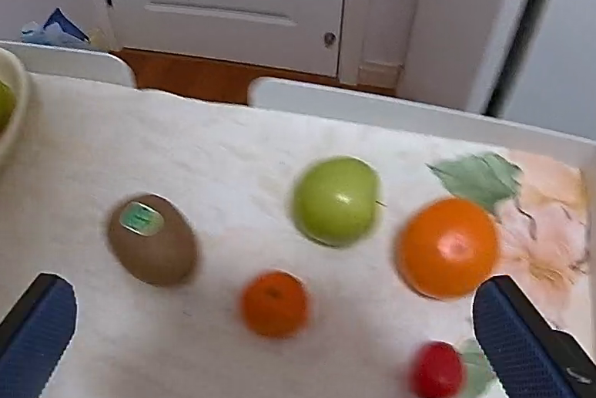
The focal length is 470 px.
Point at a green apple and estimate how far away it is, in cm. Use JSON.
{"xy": [336, 196], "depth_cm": 26.6}
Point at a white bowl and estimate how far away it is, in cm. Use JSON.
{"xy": [1, 63], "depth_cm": 38.4}
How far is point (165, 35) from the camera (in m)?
1.499
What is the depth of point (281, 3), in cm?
129.8
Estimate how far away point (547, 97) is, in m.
0.367
